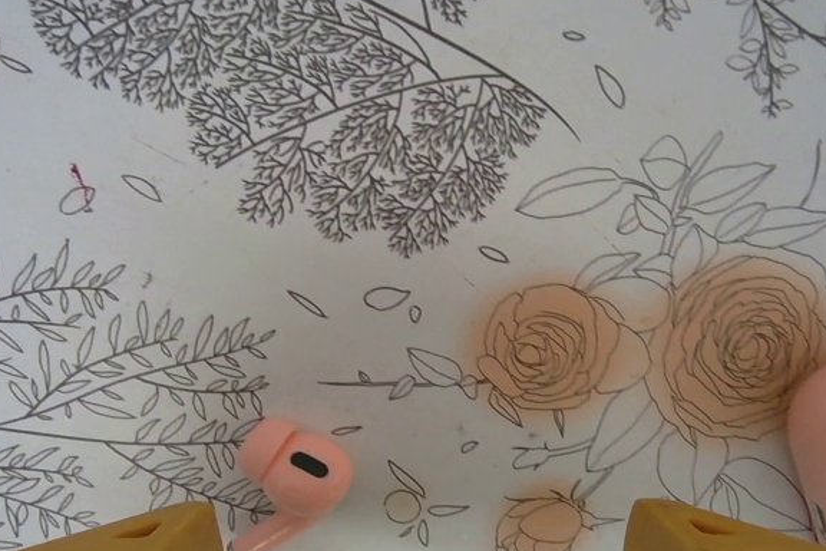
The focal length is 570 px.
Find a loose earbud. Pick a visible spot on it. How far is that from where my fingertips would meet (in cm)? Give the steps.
Where the fingertips would meet: pixel (423, 530), depth ≈ 9.4 cm
Loose earbud: pixel (293, 484), depth ≈ 10.4 cm
Forward = object depth − fingertip depth = 10.4 − 9.4 = 1.0 cm
Right of the fingertips ≈ -2.4 cm
Down from the fingertips ≈ -0.5 cm
Straight-line distance = √(forward² + right² + down²) = √(1.0² + (-2.4)² + (-0.5)²) = 2.6 cm
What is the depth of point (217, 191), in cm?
10.4
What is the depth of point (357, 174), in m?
0.105
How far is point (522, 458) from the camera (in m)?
0.117
